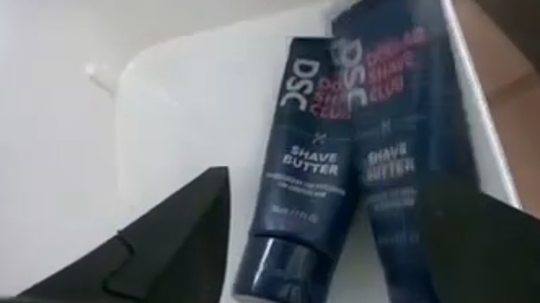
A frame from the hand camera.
**how far is the hand from the white bin @ x=193, y=15 at the finger tips
Roughly is fine.**
12 cm

